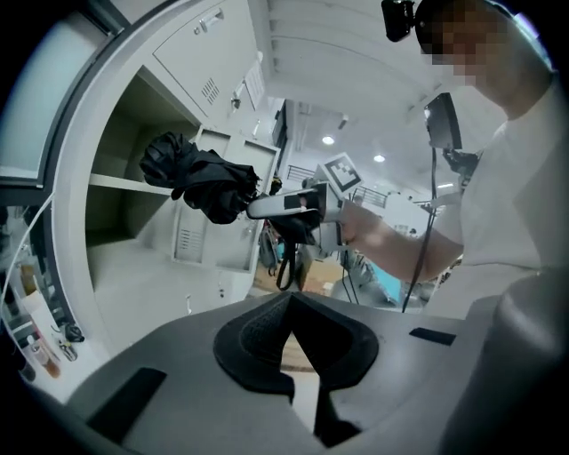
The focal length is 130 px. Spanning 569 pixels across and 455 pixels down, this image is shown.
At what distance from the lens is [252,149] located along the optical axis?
378 mm

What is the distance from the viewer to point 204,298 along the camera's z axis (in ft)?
1.82

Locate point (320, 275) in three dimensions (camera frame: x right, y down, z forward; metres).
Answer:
(0.407, 0.596, 1.544)

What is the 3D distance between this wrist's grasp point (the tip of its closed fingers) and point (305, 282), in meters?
1.59

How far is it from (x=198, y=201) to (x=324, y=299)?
0.631 ft

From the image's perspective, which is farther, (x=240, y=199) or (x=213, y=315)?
(x=240, y=199)

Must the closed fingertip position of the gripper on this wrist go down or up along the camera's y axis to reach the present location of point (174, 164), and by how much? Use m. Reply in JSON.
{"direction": "up", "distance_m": 0.154}

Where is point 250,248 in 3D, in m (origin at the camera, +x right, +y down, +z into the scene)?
(-0.119, 0.070, 0.425)

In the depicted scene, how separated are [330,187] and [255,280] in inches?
61.67

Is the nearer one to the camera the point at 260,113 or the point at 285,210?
the point at 285,210

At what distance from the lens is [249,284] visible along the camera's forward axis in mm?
1367

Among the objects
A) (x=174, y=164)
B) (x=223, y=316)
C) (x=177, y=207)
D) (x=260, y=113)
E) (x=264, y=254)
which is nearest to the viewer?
(x=223, y=316)

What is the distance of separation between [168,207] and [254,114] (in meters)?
0.63

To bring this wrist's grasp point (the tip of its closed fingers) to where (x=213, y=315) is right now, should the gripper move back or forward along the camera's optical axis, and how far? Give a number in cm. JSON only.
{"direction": "back", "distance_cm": 4.6}

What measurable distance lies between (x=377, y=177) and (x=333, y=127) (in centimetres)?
341.4

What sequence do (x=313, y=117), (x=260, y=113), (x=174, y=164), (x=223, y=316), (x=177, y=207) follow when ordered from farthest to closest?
(x=313, y=117) > (x=260, y=113) > (x=177, y=207) > (x=174, y=164) > (x=223, y=316)

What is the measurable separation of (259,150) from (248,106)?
0.36 meters

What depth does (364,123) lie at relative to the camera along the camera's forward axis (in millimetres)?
3487

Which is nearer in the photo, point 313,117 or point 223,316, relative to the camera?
point 223,316

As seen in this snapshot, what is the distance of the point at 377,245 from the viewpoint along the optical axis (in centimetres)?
22.5

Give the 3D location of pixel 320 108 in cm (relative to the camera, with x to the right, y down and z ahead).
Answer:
(109.2, -384.1, 346.3)

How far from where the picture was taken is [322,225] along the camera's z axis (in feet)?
0.70

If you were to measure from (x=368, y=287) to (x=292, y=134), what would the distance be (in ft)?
19.60

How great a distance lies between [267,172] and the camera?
0.40 m

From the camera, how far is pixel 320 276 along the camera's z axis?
5.067ft

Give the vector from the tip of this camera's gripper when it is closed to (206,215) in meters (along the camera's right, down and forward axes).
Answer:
(-0.130, -0.071, 0.076)

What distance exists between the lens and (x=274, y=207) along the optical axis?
0.20 metres
